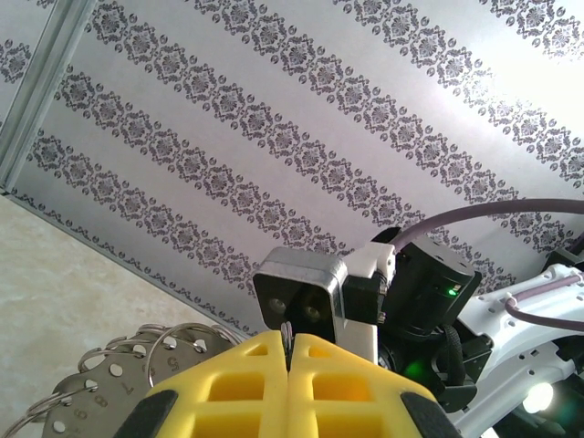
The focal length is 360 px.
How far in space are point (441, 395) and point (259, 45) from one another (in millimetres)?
584

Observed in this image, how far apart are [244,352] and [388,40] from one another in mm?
657

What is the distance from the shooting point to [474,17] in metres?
0.60

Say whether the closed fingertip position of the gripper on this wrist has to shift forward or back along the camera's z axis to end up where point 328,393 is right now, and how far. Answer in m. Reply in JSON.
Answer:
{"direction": "back", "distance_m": 0.021}

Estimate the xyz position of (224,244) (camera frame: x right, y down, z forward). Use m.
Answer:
(-0.122, 0.044, 0.718)

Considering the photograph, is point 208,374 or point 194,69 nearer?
point 208,374

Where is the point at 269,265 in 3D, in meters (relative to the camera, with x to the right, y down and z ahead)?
(-0.008, 0.021, 0.176)

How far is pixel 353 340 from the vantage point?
0.18m

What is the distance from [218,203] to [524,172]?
583 millimetres

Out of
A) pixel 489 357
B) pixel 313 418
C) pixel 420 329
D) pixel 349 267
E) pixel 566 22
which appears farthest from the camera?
pixel 566 22

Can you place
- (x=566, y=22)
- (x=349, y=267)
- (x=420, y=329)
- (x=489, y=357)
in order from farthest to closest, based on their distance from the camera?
1. (x=566, y=22)
2. (x=489, y=357)
3. (x=420, y=329)
4. (x=349, y=267)

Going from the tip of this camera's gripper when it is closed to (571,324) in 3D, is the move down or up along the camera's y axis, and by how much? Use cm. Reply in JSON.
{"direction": "down", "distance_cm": 5.7}

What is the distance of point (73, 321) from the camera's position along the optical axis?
0.47 meters

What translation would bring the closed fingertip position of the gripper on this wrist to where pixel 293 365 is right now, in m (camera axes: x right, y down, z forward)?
(0.001, -0.005, -0.020)

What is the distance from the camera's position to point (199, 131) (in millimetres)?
660

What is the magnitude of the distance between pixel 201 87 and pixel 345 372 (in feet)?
2.13

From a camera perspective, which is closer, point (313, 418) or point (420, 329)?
point (313, 418)

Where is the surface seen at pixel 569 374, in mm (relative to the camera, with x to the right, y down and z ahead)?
(319, 171, 399)

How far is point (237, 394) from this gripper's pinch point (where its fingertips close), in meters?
0.02

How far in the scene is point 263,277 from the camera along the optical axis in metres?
0.17

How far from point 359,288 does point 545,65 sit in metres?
0.68

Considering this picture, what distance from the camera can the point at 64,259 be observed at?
0.56 meters

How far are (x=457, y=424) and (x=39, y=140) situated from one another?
32.00 inches

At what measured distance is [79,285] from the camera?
53.7cm

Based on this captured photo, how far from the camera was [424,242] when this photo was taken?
0.25m

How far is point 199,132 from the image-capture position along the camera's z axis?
660mm

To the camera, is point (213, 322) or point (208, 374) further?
point (213, 322)
